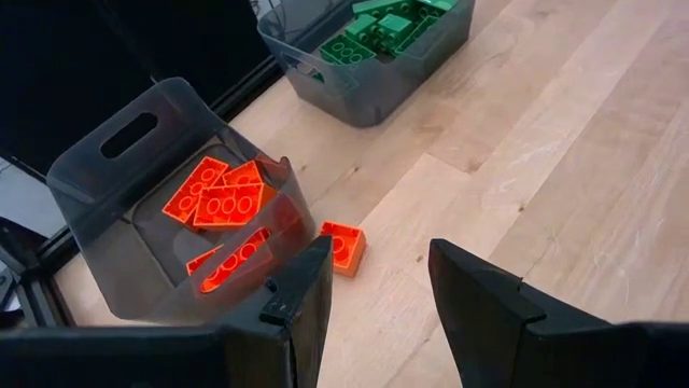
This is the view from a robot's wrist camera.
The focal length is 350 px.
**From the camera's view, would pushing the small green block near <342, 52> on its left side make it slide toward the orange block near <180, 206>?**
No

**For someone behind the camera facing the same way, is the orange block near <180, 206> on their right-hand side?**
No

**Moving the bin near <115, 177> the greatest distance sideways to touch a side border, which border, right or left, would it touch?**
Right

